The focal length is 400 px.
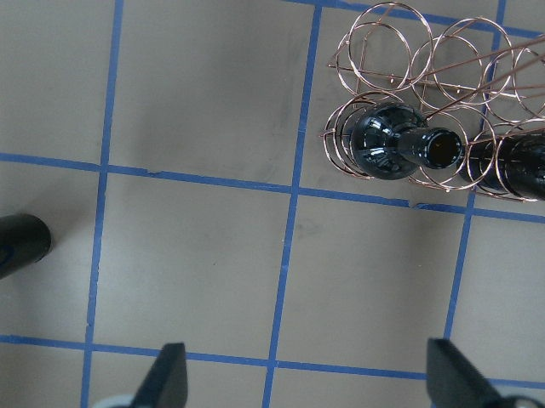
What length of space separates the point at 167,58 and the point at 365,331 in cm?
44.0

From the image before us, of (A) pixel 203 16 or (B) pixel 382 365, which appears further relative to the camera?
(B) pixel 382 365

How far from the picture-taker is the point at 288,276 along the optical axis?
1.729 ft

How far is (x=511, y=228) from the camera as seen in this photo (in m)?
0.536

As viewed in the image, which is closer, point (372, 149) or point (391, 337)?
point (372, 149)

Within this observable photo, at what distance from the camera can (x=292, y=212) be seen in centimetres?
51.8

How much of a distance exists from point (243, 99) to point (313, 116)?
9.1 cm

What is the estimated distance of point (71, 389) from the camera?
20.88 inches

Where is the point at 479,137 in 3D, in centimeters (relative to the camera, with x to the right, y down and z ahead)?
(26.1, -8.5, 50.3)

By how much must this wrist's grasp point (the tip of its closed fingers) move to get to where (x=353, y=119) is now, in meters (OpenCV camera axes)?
(0.083, -0.158, 0.310)

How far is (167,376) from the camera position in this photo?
0.395ft

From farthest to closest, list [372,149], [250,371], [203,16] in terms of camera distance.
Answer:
[250,371], [203,16], [372,149]

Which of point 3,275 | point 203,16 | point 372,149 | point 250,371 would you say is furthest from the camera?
point 250,371

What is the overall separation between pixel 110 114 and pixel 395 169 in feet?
1.153

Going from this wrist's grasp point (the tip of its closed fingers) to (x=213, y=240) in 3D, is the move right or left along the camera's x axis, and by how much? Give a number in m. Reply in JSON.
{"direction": "left", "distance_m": 0.091}

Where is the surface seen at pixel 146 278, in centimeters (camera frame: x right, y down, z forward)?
(-16.6, 9.8, 51.8)

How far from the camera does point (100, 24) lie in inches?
18.83

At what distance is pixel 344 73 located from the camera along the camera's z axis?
50.1 centimetres

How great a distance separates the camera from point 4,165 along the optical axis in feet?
1.616

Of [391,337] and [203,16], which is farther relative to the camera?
[391,337]

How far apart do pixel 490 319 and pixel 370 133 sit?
1.216ft

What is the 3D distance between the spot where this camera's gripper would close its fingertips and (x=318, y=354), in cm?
41.2

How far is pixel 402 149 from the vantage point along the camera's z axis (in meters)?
0.310

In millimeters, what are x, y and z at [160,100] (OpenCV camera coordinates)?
(-141, -128, 492)

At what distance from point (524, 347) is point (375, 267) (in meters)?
0.248

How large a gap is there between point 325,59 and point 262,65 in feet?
0.261

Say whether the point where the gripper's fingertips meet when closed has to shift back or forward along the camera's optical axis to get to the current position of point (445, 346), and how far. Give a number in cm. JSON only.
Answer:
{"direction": "back", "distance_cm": 2.5}
